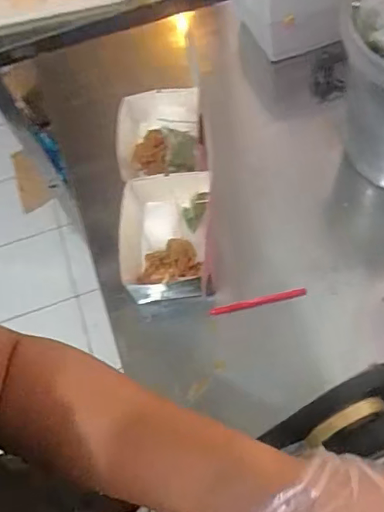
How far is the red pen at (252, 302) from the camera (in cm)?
70.7
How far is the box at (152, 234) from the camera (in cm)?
72.1
